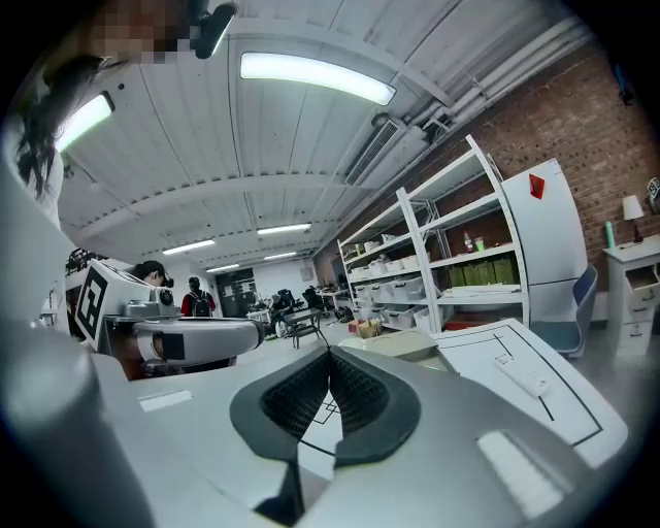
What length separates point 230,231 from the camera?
11.345 feet

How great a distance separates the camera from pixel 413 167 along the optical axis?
2054 millimetres

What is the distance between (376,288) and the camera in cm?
232.5

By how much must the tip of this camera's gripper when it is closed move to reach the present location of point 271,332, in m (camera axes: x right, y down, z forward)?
(-1.447, 1.615, 3.540)

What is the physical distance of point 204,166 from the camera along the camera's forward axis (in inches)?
58.63

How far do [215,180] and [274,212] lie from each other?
1534 mm

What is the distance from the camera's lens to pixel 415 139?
1511mm

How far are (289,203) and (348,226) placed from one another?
1.79 metres

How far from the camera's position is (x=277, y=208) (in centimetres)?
316.2

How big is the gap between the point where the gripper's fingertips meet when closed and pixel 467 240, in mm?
1742

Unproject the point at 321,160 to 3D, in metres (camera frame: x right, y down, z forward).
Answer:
(-0.122, -1.611, 2.093)

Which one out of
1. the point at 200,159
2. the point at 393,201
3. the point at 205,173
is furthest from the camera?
the point at 393,201

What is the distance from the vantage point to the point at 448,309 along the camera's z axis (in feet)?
6.00

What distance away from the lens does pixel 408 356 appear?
0.43m

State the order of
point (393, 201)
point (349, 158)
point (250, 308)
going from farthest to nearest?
point (250, 308), point (393, 201), point (349, 158)

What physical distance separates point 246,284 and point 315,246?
3020 mm

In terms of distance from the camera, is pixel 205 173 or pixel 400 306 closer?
pixel 205 173

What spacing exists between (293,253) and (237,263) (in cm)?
206.7

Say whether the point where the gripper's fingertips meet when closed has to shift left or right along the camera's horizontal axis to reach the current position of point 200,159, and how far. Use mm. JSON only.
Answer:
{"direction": "left", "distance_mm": 1569}

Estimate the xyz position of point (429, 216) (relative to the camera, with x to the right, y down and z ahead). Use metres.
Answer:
(1.420, -0.719, 1.933)

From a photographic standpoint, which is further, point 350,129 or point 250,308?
point 250,308

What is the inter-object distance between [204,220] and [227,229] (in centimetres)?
71.0

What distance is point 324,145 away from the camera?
5.951 ft

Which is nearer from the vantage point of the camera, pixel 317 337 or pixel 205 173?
pixel 205 173

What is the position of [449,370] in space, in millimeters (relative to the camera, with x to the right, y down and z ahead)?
(327, 284, 315)

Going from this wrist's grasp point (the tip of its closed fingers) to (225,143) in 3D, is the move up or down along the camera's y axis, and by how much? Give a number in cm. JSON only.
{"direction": "up", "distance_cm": 147.0}

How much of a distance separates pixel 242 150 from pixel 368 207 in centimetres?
262.8
